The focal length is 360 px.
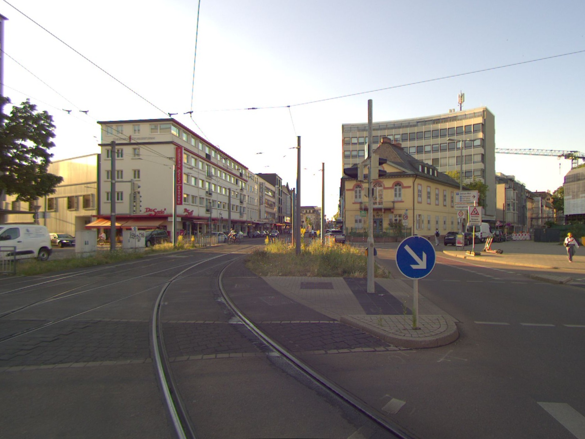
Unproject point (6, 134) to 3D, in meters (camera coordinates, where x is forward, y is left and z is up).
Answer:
(25.73, 20.36, 5.84)

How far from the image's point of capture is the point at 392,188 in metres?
50.5

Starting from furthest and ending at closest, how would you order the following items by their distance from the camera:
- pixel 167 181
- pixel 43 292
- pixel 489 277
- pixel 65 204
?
pixel 65 204, pixel 167 181, pixel 489 277, pixel 43 292

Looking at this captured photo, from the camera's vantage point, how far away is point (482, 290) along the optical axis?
9.20m

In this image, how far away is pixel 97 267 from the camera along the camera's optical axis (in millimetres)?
14505

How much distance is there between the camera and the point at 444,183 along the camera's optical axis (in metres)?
59.6

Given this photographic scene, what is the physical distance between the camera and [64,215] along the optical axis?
5335 centimetres

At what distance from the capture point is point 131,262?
54.6 feet

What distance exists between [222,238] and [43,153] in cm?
2422

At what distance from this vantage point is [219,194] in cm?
6782

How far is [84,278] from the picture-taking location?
1122 cm

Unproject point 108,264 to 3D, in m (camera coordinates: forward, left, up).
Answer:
(15.93, 8.13, -1.91)

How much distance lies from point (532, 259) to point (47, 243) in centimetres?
2547

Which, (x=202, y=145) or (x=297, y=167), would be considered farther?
(x=202, y=145)

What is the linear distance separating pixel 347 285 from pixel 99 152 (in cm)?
4964

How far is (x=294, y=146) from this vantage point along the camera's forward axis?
19738 mm

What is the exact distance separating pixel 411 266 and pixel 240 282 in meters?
6.14

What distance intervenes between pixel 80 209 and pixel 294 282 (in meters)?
51.1

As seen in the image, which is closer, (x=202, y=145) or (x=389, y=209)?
(x=389, y=209)

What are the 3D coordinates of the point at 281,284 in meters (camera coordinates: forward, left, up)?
(9.56, 0.30, -1.66)

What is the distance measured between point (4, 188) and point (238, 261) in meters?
24.3

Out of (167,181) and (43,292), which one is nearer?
(43,292)

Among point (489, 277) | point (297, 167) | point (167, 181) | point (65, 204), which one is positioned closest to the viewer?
point (489, 277)
